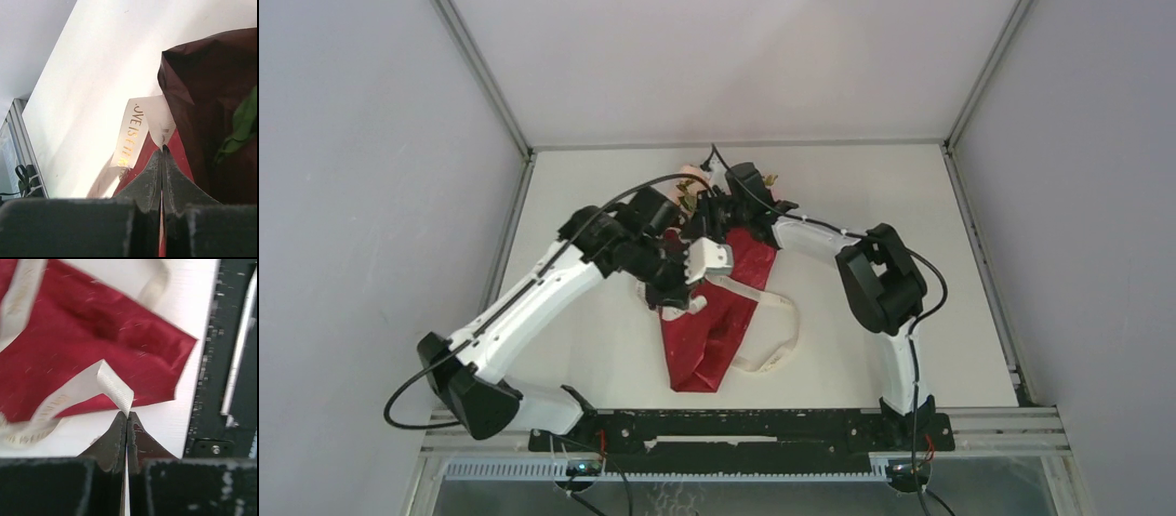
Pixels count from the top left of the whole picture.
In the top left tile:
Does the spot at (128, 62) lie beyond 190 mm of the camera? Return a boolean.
true
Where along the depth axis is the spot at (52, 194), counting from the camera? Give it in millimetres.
478
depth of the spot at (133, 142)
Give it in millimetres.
323
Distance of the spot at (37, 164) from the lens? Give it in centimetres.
53.7
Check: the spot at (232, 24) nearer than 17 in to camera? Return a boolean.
true
